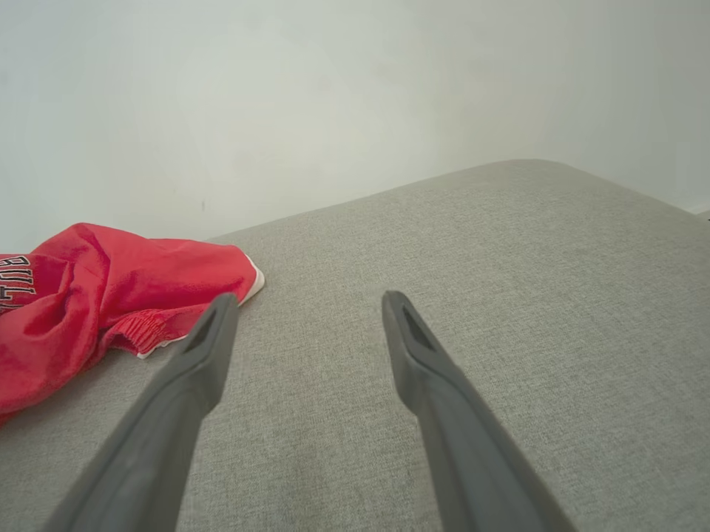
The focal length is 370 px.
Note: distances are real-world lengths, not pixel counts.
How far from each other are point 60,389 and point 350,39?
0.521 m

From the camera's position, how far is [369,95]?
54.2cm

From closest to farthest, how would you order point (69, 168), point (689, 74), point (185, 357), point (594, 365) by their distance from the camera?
1. point (185, 357)
2. point (594, 365)
3. point (69, 168)
4. point (689, 74)

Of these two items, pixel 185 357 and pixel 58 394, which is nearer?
pixel 185 357

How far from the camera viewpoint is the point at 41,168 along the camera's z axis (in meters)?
0.499

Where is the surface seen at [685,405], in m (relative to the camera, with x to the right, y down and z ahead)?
(0.148, 0.062, 0.163)

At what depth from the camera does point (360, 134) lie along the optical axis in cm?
56.4

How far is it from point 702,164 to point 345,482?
0.860 m

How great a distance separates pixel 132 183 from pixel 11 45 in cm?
21.6

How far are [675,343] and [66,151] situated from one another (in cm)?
69.0

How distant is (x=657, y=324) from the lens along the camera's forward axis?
0.670 ft

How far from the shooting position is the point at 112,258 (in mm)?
241

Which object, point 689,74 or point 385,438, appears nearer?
point 385,438

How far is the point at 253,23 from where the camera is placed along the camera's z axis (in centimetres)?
47.9

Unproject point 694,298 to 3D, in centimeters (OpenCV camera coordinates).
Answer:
(19.6, 1.9, 21.6)

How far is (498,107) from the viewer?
1.904ft

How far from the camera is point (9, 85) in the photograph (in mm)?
449

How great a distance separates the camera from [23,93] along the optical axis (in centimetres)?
45.6

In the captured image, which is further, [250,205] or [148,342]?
[250,205]

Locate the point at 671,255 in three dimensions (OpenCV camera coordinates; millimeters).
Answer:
(212, -7, 253)

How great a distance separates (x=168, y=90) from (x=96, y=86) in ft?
0.315

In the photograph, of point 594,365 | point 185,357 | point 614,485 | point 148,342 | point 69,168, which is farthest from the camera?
point 69,168

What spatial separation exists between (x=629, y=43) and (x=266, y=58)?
1.726 feet
